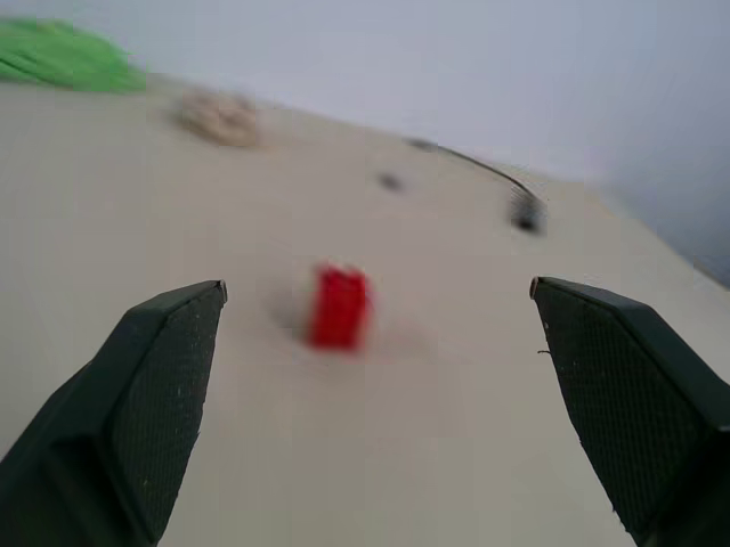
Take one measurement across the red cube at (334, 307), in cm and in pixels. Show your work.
True span ≈ 3.3 cm
Opposite edges: (312, 304), (370, 313)
Apparent span = √((370 − 312)² + (313 − 304)²) = 59 px
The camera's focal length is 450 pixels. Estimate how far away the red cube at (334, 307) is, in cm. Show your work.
Distance = focal length × true span / apparent span = 450 × 3.3 / 59 = 25.2 cm
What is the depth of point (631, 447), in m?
0.069
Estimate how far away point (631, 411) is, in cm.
6.9
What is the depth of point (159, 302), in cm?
8.0
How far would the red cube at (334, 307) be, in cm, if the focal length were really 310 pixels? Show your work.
Distance = focal length × true span / apparent span = 310 × 3.3 / 59 = 17.3 cm
